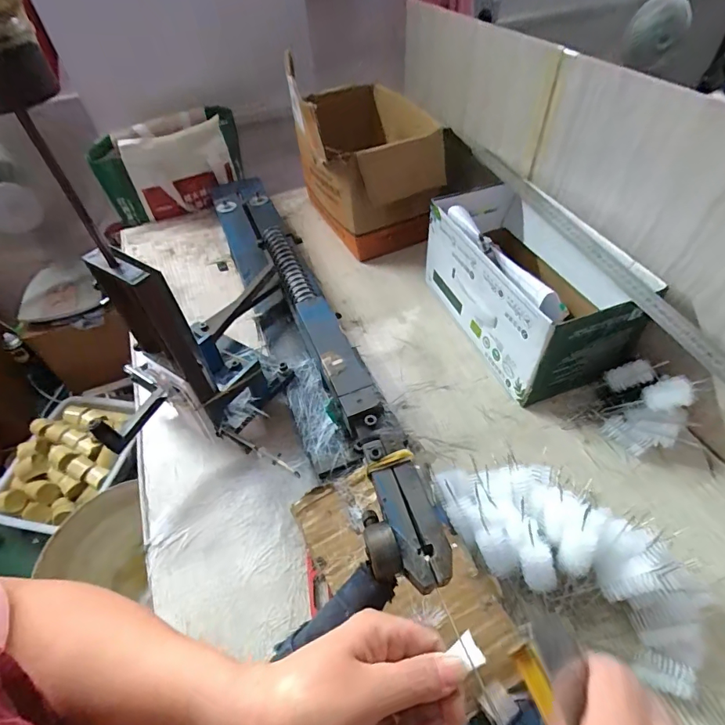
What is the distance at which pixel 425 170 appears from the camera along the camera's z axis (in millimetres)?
646

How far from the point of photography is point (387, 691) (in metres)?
0.24

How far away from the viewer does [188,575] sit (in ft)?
1.42

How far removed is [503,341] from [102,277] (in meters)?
0.42

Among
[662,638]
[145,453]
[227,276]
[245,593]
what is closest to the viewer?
[662,638]

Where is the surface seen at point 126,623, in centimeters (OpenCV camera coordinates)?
(-15.2, 16.8, 28.2)

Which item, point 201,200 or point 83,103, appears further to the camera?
point 83,103

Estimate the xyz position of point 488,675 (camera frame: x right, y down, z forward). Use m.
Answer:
(0.093, 0.231, 0.323)

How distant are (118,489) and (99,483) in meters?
0.32

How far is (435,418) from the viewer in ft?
1.78

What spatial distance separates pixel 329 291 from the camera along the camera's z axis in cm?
73.5

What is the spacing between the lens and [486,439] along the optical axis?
51.6 cm

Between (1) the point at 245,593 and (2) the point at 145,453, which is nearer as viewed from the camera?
(1) the point at 245,593

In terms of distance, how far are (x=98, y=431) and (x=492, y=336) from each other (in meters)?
0.45

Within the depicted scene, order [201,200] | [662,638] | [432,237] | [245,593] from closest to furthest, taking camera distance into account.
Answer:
[662,638], [245,593], [432,237], [201,200]

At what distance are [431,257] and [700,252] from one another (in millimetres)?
324

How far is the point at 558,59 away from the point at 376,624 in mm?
627

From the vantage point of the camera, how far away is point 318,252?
0.79 meters

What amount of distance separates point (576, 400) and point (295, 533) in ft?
1.18

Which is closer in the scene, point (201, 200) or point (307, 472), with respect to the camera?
point (307, 472)

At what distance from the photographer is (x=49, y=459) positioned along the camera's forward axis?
1.17 metres

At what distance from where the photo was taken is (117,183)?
0.86m

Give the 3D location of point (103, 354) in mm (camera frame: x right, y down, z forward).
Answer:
(-842, -27, 1425)
